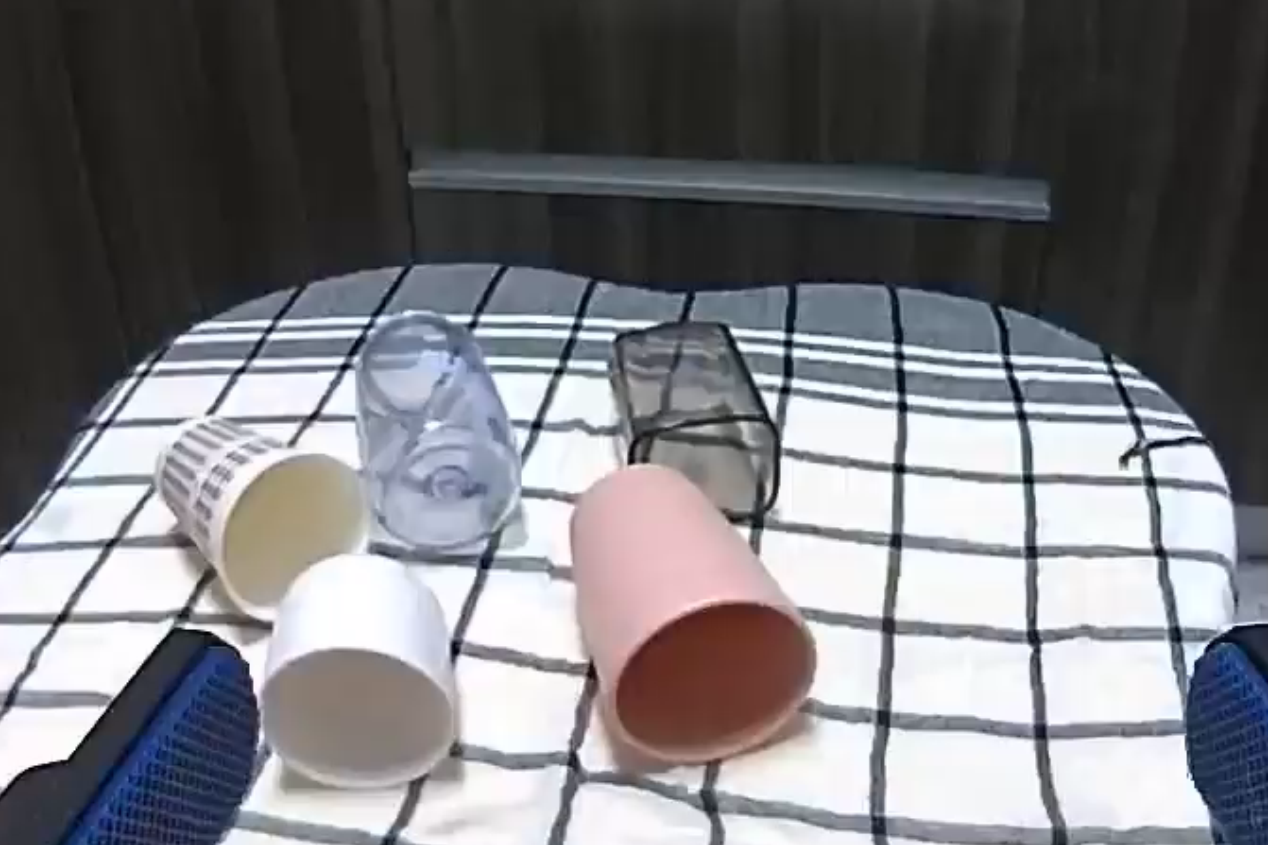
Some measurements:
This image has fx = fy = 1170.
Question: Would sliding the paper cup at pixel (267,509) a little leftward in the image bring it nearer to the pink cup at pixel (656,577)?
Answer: No

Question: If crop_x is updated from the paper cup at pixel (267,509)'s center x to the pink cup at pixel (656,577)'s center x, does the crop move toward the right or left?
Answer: Right

